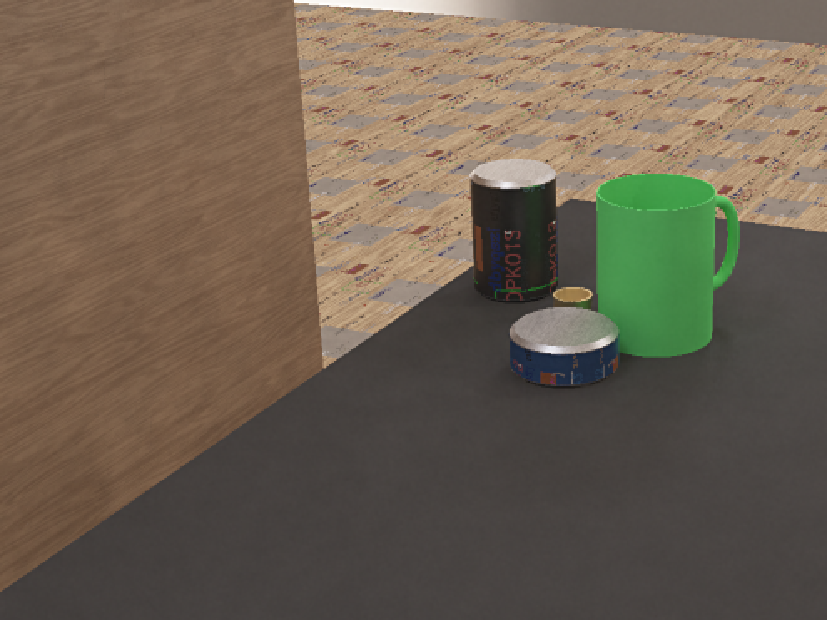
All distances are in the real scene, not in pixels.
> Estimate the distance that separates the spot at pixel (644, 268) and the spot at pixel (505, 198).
15.9 centimeters.
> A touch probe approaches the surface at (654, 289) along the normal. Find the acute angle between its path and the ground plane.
0 degrees.
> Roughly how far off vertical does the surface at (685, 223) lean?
0 degrees.
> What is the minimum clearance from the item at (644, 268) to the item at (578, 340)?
0.9 centimeters.
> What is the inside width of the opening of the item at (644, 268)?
9.2 centimeters.
